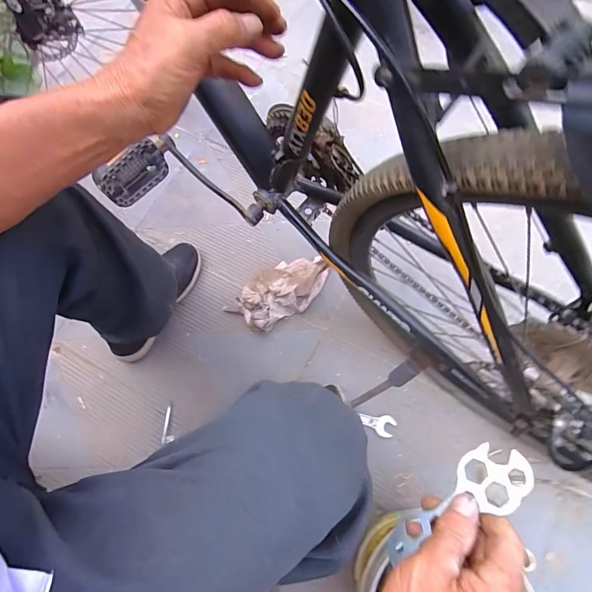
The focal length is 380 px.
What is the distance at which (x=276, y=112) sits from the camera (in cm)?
53.2

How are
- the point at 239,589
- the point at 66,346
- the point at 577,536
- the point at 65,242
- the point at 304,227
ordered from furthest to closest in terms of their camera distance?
1. the point at 66,346
2. the point at 577,536
3. the point at 304,227
4. the point at 65,242
5. the point at 239,589

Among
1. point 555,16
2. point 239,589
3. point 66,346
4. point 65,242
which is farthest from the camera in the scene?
point 66,346

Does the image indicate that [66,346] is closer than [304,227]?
No

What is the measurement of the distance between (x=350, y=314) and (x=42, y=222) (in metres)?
0.567

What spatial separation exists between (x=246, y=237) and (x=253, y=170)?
0.331 m

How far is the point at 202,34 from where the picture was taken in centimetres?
23.7

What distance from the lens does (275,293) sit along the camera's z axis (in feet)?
2.470

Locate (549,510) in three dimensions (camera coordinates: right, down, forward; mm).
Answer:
(432, 366, 668)

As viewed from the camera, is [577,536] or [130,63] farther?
[577,536]

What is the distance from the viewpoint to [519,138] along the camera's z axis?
25.5cm

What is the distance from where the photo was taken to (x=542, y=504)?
67.0 cm

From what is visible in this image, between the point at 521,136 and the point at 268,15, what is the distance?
0.201 meters

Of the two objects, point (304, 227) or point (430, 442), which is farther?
point (430, 442)

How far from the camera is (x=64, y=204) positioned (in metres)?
0.361

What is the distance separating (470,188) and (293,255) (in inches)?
22.29

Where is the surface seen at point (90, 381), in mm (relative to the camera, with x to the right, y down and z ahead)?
(-422, 175, 756)

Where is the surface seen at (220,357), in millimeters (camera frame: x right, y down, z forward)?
(-156, 124, 762)

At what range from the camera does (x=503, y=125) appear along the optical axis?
0.269 m

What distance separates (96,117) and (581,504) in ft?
2.916

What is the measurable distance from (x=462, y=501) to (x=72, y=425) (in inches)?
28.65

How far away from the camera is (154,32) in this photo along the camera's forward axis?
24.0 cm

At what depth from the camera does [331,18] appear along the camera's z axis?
0.242 m
